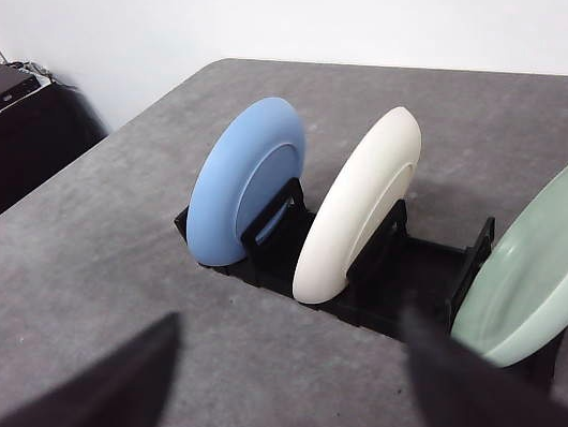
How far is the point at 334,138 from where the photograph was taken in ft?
2.398

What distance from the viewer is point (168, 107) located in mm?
997

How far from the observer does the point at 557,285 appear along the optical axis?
0.885ft

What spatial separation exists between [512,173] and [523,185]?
0.025 m

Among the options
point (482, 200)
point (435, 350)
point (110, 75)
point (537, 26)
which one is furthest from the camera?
point (110, 75)

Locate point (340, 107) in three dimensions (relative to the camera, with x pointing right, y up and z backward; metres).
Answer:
(0.092, 0.174, -0.794)

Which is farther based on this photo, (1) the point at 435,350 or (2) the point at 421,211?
(2) the point at 421,211

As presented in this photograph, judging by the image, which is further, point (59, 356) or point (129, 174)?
point (129, 174)

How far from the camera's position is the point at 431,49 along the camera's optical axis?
2.564 feet

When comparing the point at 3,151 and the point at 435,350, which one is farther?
the point at 3,151

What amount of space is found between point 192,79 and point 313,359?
0.784 meters

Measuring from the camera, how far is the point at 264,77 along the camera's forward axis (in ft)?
3.185

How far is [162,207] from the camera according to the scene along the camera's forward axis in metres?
0.731

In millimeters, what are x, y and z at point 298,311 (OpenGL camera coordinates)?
(15, -103, -507)

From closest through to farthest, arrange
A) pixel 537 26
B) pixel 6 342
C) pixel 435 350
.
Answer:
pixel 435 350, pixel 6 342, pixel 537 26

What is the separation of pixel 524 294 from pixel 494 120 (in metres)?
0.318

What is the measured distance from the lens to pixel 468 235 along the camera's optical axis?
51.7 centimetres

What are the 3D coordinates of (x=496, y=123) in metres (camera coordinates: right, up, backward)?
(0.282, 0.119, -0.642)

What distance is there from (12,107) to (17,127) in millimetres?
65

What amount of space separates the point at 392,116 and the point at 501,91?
38.8 cm

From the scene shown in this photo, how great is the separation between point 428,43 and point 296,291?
0.549 meters

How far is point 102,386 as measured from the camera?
0.086 meters

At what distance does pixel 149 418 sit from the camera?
0.100 metres
